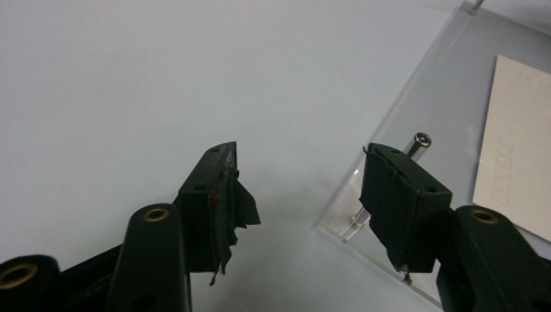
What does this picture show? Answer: Two dark gripper fingers are open above a pale surface, with a clear plastic piece that has metal posts on the right.
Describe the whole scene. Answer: A black gripper with two worn-looking fingers reaches in from the bottom of the view over a plain pale surface. On the right is a clear plastic panel or tray with shiny metal posts near its edge. A cream-coloured rectangular piece lies at the far right.
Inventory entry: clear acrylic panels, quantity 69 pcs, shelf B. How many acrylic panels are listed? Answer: The entry lists 69 pcs of clear acrylic panels.
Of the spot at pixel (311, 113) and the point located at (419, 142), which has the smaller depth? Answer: The point located at (419, 142)
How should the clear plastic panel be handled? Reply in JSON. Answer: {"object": "clear plastic panel", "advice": "Hold it gently by the edges and avoid scratching or bending it."}
